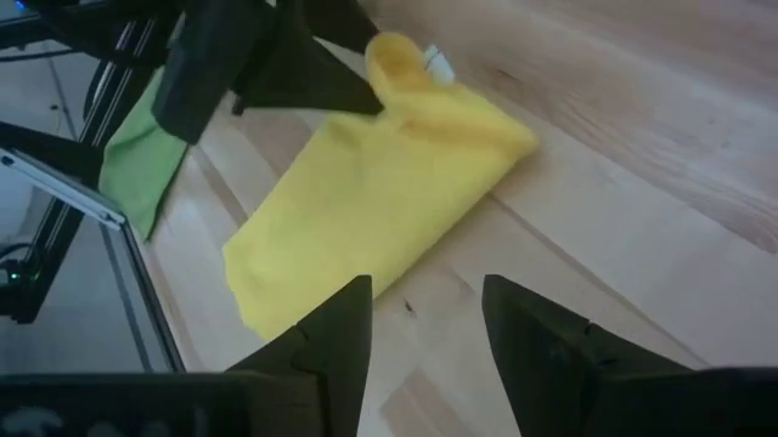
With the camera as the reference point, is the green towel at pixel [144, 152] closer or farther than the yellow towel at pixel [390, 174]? Farther
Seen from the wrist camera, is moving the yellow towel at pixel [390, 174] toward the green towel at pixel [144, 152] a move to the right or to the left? Left
